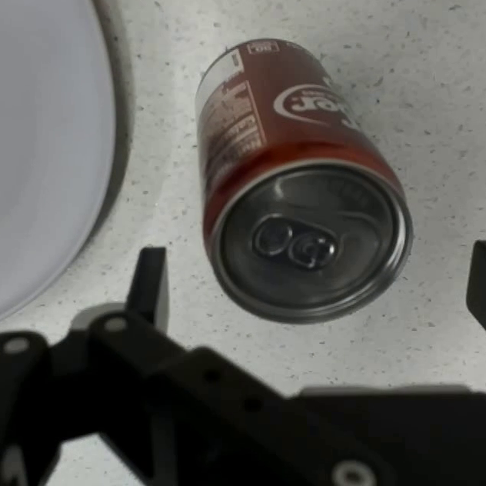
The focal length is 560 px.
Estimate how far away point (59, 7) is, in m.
0.20
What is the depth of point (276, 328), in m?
0.31
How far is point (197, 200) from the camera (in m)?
0.26
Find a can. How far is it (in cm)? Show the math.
Pixel: (296, 185)
Edges: (203, 240), (363, 132)
Span in the image = √((363 - 203)² + (240 - 132)²) = 193 px
Physical span ≈ 5.2 cm
Depth = focal length × physical span / span in the image = 560 × 5.2 / 193 = 15.1 cm
